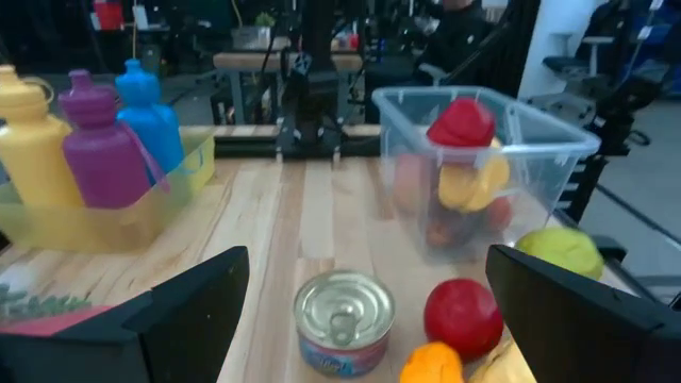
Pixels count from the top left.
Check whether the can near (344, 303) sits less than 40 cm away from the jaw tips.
yes
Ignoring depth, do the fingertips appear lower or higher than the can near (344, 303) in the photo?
higher
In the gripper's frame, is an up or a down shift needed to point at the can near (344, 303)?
down
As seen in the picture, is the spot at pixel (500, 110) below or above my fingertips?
above
